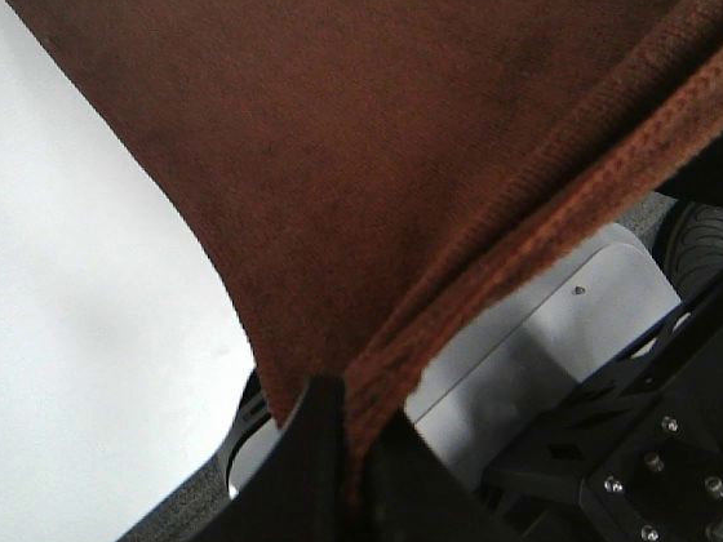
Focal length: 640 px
(1) The spot at <65, 524> is how far from the camera?
A: 64.0 centimetres
B: 31.9 centimetres
Solution: B
(2) Hey, which is nearer the camera, the spot at <421, 485> or the spot at <131, 514>?
A: the spot at <421, 485>
B: the spot at <131, 514>
Solution: A
(3) How far would I have to move to get from the spot at <131, 514> to the spot at <65, 524> in a straight line?
A: 6.3 centimetres
B: 4.4 centimetres
C: 3.1 centimetres
D: 9.0 centimetres
Solution: C
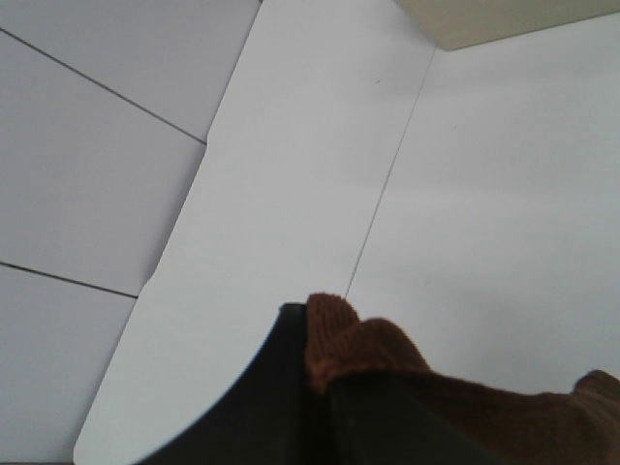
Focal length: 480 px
(4) The spot at <244, 97> is how far from the camera?
A: 77.1 centimetres
B: 115.3 centimetres
C: 172.6 centimetres
Solution: B
(5) Hey, which is nearer the camera, the spot at <253, 344> or the spot at <129, 427>?
A: the spot at <129, 427>
B: the spot at <253, 344>
Solution: B
(6) How far would I have to move to get from the spot at <481, 368> to the spot at <129, 427> in a straight line?
A: 40.4 centimetres
B: 154.5 centimetres
C: 79.0 centimetres
D: 302.3 centimetres
Solution: C
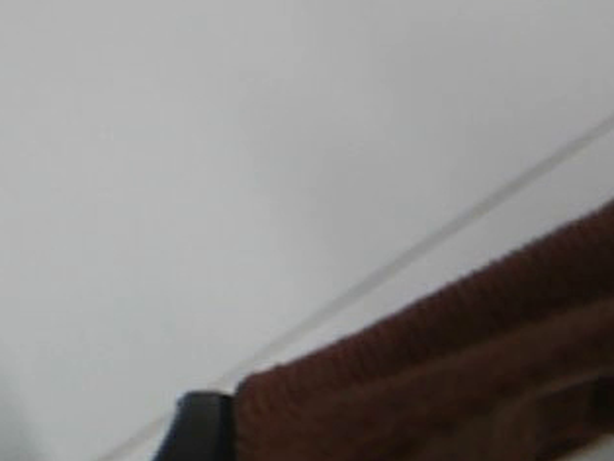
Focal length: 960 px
(7) The spot at <219, 122> is how far from the camera?
A: 52.9 centimetres
B: 25.3 centimetres
C: 110.7 centimetres
Solution: A
(8) How far would I have to move to get from the spot at <450, 14> to the spot at <489, 49> in a straight line?
A: 3.1 centimetres
B: 1.6 centimetres
C: 0.8 centimetres
Solution: A
